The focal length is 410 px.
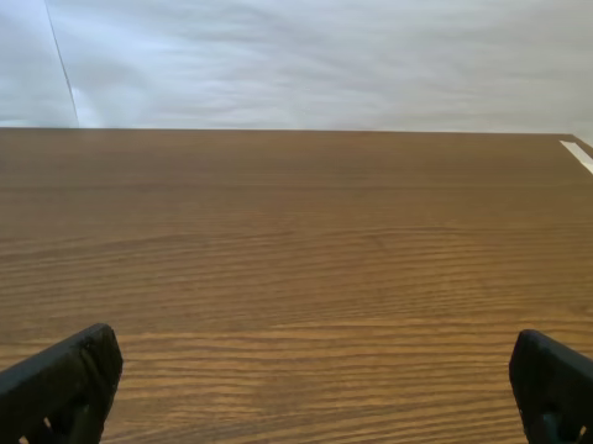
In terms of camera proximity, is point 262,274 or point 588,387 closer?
point 588,387

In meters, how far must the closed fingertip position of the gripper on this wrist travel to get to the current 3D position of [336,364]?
0.206

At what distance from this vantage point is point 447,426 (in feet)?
0.837

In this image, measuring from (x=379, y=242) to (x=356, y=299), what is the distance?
3.45 inches

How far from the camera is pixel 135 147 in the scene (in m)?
0.562

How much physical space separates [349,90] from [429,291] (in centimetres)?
36.7

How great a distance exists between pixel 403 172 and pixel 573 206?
21.4cm

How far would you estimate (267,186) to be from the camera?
492 mm

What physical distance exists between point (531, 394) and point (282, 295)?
268mm

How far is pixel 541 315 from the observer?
33.7cm

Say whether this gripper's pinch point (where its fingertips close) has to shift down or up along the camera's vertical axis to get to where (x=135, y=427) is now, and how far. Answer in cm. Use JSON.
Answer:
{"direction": "down", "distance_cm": 9.4}

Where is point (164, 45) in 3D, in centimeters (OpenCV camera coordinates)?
(-17.6, -23.7, 55.0)

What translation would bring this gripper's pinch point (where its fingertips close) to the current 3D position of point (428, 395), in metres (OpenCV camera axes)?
(0.086, 0.088, 0.174)

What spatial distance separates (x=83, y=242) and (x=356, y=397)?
0.291 meters

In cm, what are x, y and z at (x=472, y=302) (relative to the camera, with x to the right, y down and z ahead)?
(15.5, 7.1, 34.7)

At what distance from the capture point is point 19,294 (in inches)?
13.24

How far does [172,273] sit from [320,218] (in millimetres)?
165

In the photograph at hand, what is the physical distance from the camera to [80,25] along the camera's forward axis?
52.8cm

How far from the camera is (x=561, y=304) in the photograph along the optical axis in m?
0.348

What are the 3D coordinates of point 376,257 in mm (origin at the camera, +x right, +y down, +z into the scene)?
(78, 35, 393)

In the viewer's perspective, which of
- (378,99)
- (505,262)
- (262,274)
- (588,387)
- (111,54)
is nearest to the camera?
(588,387)

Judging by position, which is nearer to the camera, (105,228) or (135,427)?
(135,427)

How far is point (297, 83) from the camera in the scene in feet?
1.958

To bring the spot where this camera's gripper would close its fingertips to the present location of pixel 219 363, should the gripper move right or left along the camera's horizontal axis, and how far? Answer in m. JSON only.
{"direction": "left", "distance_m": 0.060}

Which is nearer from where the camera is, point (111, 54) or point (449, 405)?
point (449, 405)

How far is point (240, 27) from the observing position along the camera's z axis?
0.546 m

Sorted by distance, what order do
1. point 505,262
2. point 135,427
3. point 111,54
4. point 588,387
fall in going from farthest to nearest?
point 111,54 > point 505,262 > point 135,427 > point 588,387
